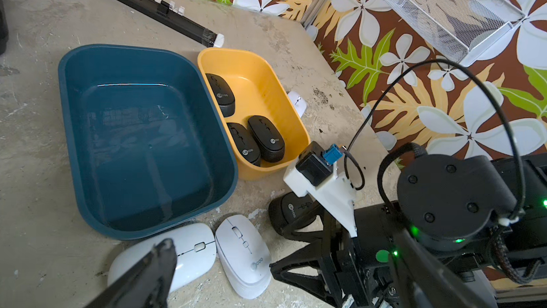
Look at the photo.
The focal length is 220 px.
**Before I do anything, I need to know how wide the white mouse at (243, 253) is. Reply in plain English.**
Looks like 6.0 centimetres.

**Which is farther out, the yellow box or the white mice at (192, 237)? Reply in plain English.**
the yellow box

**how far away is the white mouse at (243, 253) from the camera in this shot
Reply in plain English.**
The depth is 28.9 centimetres.

